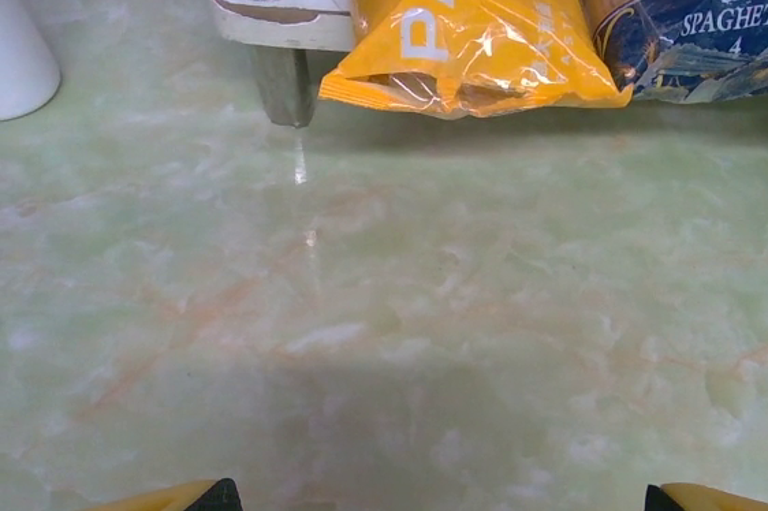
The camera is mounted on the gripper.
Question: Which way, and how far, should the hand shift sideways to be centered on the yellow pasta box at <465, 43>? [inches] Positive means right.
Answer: +0.2

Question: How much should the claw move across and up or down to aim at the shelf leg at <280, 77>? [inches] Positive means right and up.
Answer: -2.8, +1.9

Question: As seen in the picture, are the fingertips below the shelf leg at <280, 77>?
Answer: yes

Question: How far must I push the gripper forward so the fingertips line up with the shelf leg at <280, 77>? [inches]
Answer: 7.1

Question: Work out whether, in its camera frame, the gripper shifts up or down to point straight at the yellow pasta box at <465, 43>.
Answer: up

